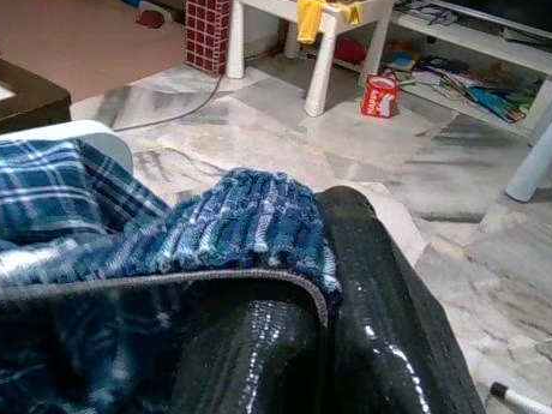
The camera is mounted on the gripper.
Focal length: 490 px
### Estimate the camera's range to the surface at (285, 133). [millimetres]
1673mm

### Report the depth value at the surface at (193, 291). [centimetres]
7.2cm

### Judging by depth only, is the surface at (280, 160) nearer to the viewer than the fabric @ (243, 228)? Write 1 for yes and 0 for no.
0

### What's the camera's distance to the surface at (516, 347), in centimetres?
109.1cm

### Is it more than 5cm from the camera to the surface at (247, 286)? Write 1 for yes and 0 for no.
1

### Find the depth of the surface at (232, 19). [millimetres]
1838mm

